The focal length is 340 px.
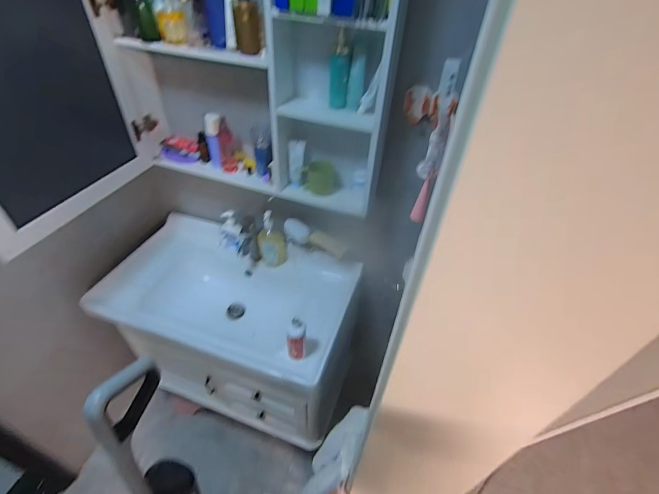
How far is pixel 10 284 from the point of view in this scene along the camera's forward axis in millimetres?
1122

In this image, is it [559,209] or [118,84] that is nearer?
[559,209]

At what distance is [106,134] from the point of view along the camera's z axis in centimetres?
95.6

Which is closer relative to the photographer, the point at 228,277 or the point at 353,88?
the point at 353,88

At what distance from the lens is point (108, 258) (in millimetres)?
1425

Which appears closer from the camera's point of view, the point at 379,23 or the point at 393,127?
the point at 379,23

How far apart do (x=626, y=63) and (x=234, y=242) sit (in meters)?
1.199

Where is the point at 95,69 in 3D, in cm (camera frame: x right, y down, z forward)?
(-60.4, -45.7, 87.3)

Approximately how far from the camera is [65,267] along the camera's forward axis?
128.2 cm

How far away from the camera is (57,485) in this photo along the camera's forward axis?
5.112 ft

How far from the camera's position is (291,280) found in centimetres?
133.7

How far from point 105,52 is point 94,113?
6.33 inches

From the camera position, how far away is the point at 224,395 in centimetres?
134.5

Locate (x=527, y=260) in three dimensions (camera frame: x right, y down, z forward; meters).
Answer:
(0.366, 0.026, 0.627)

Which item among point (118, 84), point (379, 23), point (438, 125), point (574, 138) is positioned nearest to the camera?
point (574, 138)

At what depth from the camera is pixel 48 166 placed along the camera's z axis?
0.817 meters

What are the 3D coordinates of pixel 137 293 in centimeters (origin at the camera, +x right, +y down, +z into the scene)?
(-71.0, 17.3, 125.4)

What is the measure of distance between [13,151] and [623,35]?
3.802ft

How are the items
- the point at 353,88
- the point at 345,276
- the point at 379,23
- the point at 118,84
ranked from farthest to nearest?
the point at 345,276 > the point at 118,84 > the point at 353,88 > the point at 379,23

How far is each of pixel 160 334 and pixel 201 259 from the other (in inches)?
12.68

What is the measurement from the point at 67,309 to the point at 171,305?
46.8 cm

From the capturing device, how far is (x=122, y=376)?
0.626 meters

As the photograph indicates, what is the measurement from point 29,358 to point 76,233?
0.572 metres
